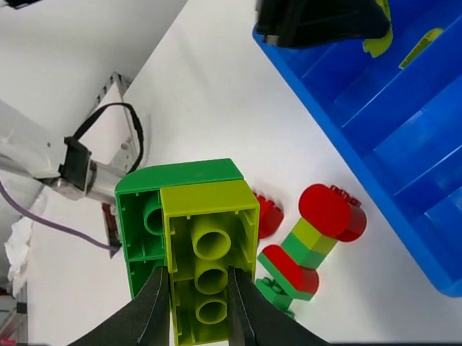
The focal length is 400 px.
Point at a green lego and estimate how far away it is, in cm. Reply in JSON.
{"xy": [210, 217], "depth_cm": 13.3}
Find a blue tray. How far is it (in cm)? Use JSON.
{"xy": [425, 132], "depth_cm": 34.5}
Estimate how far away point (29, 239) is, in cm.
105.9
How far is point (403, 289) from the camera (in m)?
0.34
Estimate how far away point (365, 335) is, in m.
0.35
